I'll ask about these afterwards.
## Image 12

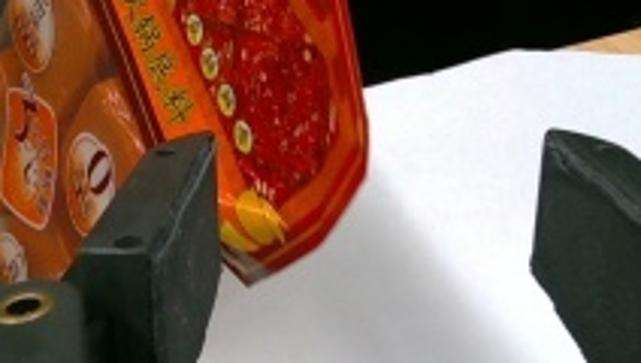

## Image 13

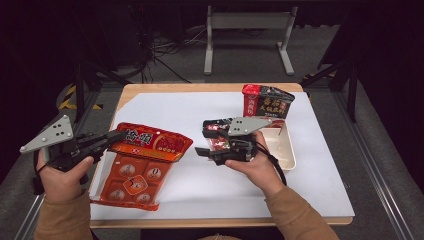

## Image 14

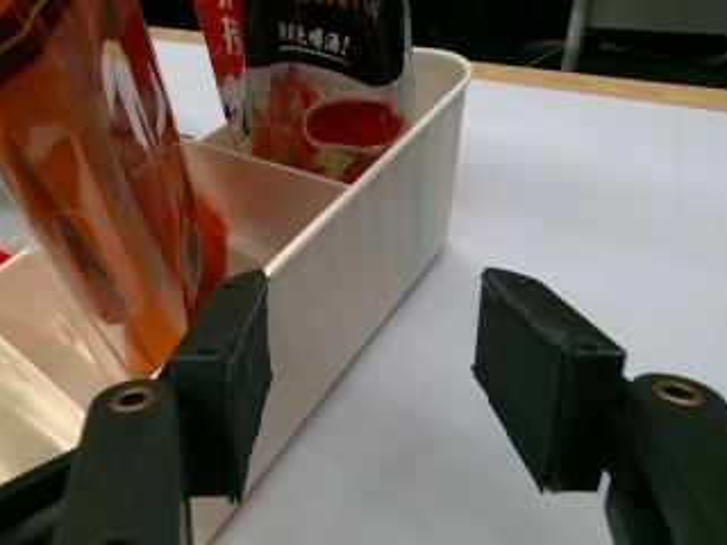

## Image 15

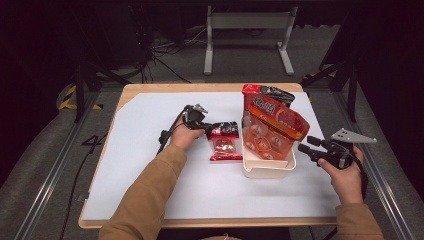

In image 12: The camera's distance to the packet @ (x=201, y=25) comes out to 0.184 m.
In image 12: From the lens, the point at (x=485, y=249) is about 0.357 m away.
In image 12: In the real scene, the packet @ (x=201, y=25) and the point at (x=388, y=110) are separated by 0.299 m, point to point.
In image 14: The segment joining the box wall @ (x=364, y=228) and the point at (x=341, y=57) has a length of 0.063 m.
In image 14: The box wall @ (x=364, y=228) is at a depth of 0.164 m.
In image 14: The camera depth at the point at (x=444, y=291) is 0.238 m.
